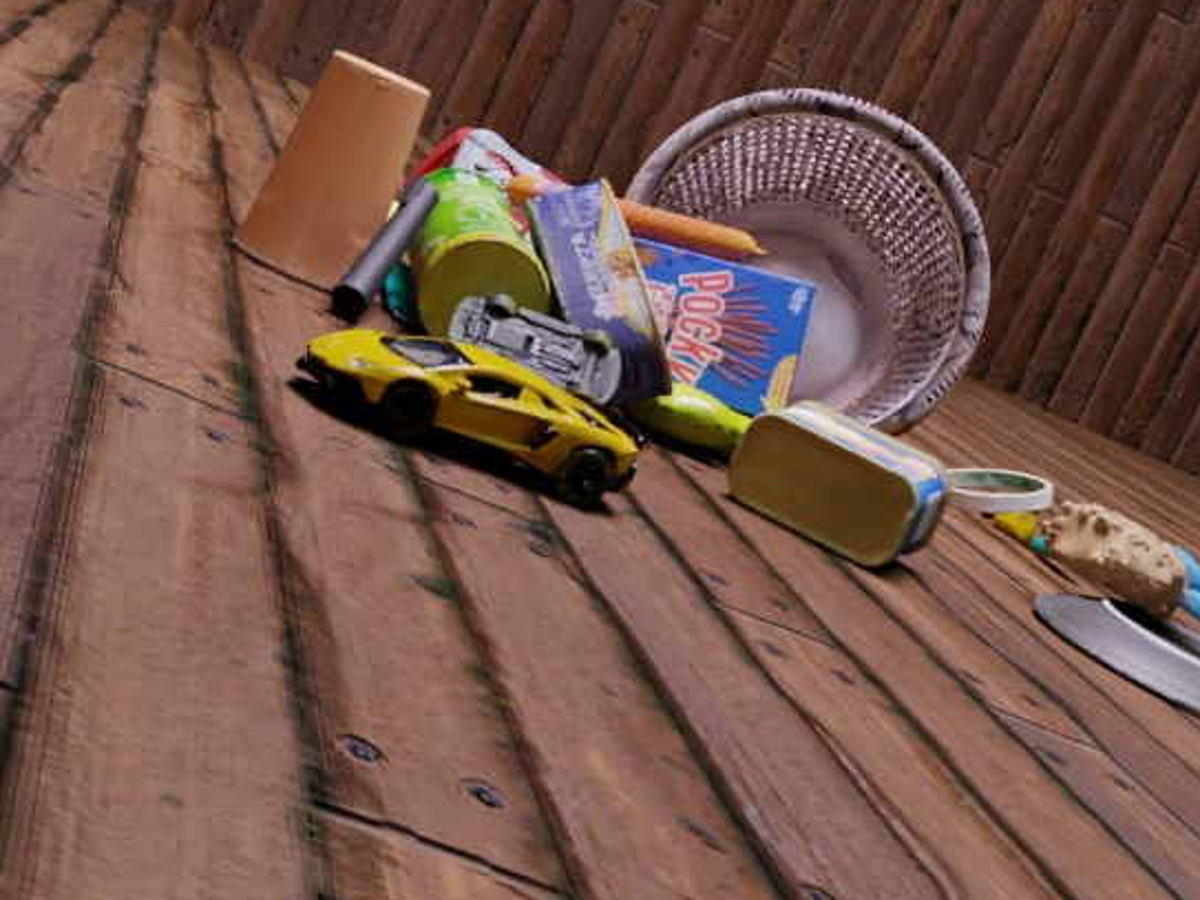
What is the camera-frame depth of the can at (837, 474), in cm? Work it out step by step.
Edge pixels: (743, 433), (935, 529)
Real size across the line of sight ≈ 11.1 cm
Size in the image = √((935 - 743)² + (529 - 433)²) = 215 px
Focal length ≈ 2030 px
Distance from the camera = focal length × real size / size in the image = 2030 × 11.1 / 215 = 104.8 cm
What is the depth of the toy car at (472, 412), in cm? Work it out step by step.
Edge pixels: (306, 345), (635, 468)
Real size across the line of sight ≈ 14.7 cm
Size in the image = √((635 - 306)² + (468 - 345)²) = 351 px
Distance from the camera = focal length × real size / size in the image = 2030 × 14.7 / 351 = 85.0 cm
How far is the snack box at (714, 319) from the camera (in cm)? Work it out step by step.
Edge pixels: (634, 253), (815, 299)
Real size across the line of sight ≈ 10.9 cm
Size in the image = √((815 - 634)² + (299 - 253)²) = 187 px
Distance from the camera = focal length × real size / size in the image = 2030 × 10.9 / 187 = 118.3 cm
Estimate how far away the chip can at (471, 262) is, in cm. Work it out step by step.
Edge pixels: (446, 168), (446, 334)
Real size across the line of sight ≈ 9.6 cm
Size in the image = 334 - 168 = 166 px
Distance from the camera = focal length × real size / size in the image = 2030 × 9.6 / 166 = 117.4 cm
